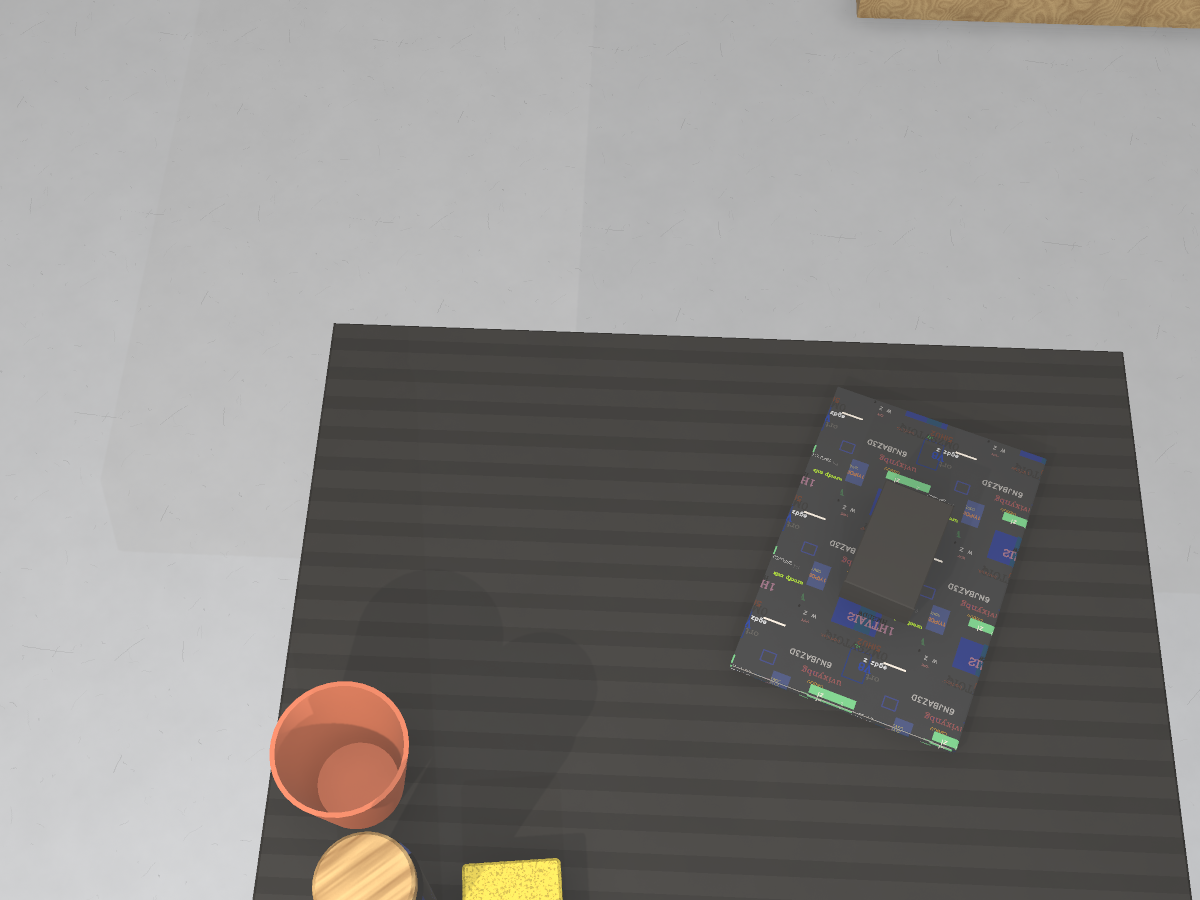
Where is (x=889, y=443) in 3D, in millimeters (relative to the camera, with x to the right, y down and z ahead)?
(207, -5, 1102)

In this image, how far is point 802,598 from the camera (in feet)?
3.44

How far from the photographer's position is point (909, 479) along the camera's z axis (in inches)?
42.89

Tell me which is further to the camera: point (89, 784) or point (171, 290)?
point (171, 290)

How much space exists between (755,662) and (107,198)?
1353 mm

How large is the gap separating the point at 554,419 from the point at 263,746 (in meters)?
0.77

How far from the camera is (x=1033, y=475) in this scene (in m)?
1.09

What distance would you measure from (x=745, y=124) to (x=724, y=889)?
1.34 m

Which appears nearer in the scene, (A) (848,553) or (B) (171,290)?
(A) (848,553)

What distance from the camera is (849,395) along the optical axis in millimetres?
1120

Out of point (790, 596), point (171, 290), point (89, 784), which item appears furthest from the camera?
point (171, 290)

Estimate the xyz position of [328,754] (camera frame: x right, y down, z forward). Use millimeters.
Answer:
(-177, 199, 1003)

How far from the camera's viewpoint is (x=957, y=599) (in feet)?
3.44

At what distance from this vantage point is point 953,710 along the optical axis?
101.4cm

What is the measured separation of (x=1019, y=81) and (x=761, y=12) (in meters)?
0.37

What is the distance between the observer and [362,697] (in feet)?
3.13

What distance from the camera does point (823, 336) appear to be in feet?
6.38
